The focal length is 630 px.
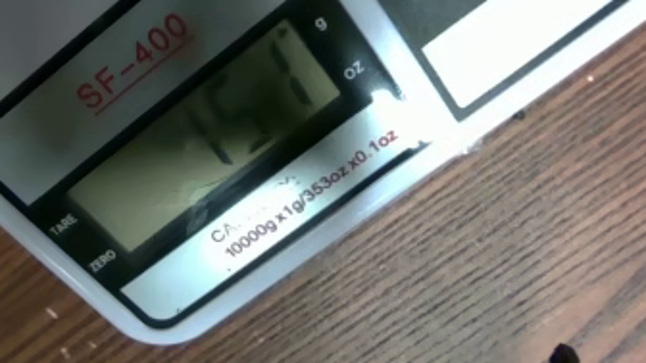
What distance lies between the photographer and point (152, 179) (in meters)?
0.113

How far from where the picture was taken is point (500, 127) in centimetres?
14.0

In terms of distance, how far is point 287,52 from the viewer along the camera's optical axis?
0.110 meters

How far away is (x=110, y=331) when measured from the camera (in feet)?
0.464

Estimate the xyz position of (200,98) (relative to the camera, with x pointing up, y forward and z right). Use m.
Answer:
(0.015, 0.109, -0.022)

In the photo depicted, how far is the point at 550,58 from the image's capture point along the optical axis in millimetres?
122

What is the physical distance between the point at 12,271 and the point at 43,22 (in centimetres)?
6.3

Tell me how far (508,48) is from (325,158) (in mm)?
39

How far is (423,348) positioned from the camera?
0.511ft

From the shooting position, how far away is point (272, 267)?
0.127 m

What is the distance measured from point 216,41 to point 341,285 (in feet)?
0.220

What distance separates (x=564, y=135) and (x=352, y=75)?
56 mm

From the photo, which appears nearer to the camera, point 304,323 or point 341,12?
point 341,12

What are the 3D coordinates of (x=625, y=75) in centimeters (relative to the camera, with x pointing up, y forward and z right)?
(2.3, 14.1, 6.4)

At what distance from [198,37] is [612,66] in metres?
0.089

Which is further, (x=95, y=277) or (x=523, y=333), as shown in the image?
(x=523, y=333)

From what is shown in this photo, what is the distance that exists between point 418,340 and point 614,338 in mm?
49

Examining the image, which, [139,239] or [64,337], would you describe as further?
[64,337]

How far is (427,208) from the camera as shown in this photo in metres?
0.143

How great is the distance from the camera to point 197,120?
11.1 cm

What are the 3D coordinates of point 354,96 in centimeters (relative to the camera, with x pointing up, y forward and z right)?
(1.5, 11.6, 0.5)
